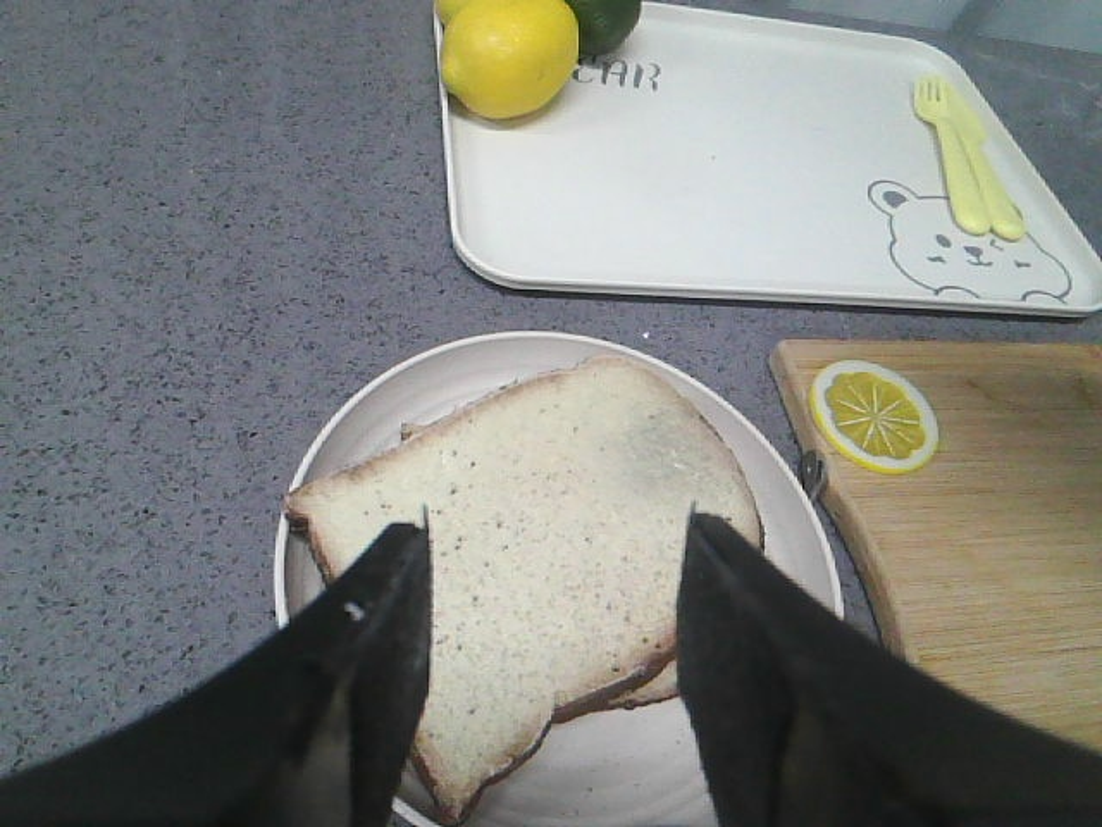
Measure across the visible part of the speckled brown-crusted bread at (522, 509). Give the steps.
Actual size ≈ 10.5 cm
Endpoints: (471, 406), (614, 694)
Size in the image = √((614 - 471)² + (694 - 406)²) = 322 px
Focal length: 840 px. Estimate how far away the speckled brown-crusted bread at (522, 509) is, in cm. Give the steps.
Depth = focal length × actual size / size in the image = 840 × 10.5 / 322 = 27.4 cm
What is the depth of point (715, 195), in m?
0.483
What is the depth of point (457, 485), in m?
0.280
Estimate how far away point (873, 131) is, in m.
0.558
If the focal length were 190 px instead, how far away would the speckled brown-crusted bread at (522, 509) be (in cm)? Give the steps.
Depth = focal length × actual size / size in the image = 190 × 10.5 / 322 = 6.2 cm
